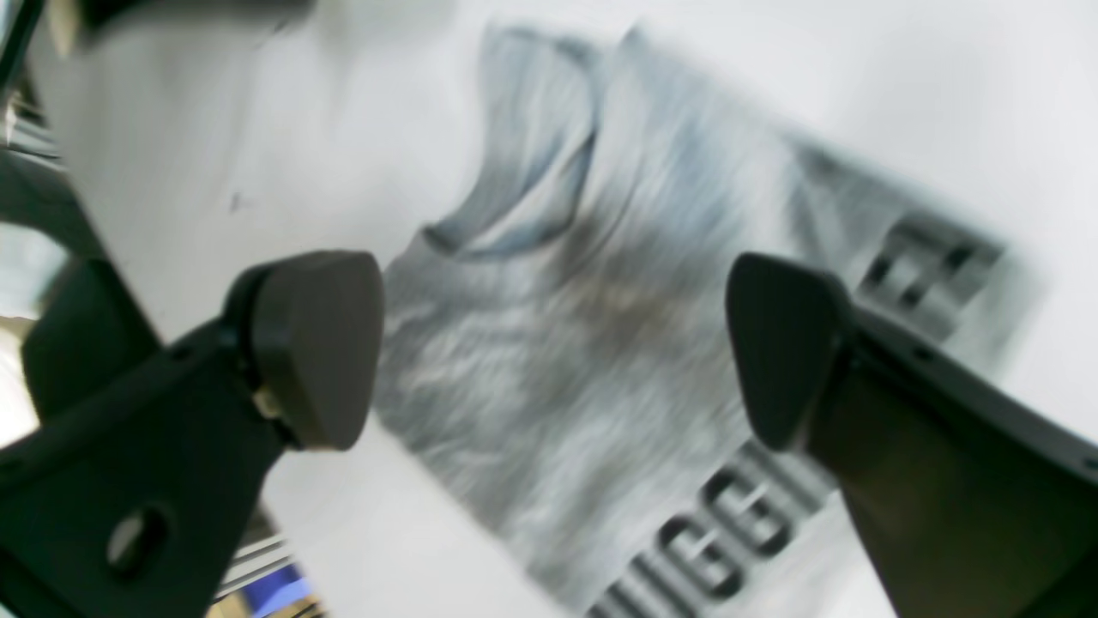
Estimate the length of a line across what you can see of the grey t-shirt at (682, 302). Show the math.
Real size ~ 25.8 cm
Edges: (527, 570), (783, 128)
Apparent size = sqrt((783 - 527)**2 + (570 - 128)**2) = 511 px
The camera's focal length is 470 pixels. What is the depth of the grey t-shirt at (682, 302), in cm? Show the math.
Distance = focal length * real size / apparent size = 470 * 25.8 / 511 = 23.7 cm
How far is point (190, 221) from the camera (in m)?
0.31
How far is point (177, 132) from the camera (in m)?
0.33
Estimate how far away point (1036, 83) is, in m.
0.22
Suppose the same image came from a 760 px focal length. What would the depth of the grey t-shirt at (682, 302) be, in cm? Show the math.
Distance = focal length * real size / apparent size = 760 * 25.8 / 511 = 38.4 cm
